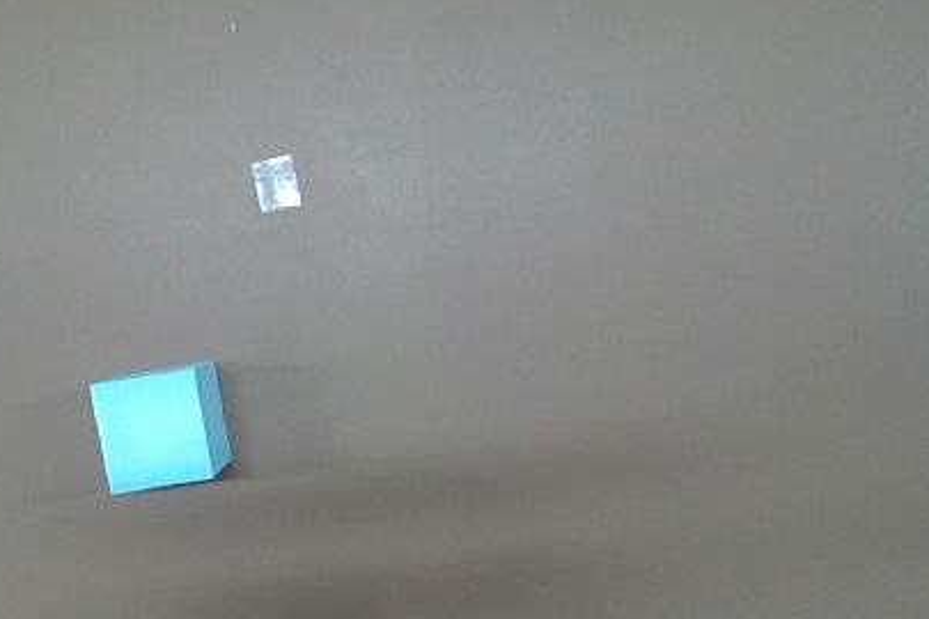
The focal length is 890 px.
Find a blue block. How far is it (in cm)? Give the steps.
Pixel: (161, 420)
Edge pixels: (151, 371), (171, 484)
Span in the image = √((171 − 151)² + (484 − 371)²) = 115 px
True span ≈ 6.2 cm
Depth = focal length × true span / span in the image = 890 × 6.2 / 115 = 48.0 cm
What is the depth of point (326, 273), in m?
0.526
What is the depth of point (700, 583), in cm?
53.8
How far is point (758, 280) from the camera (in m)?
0.515
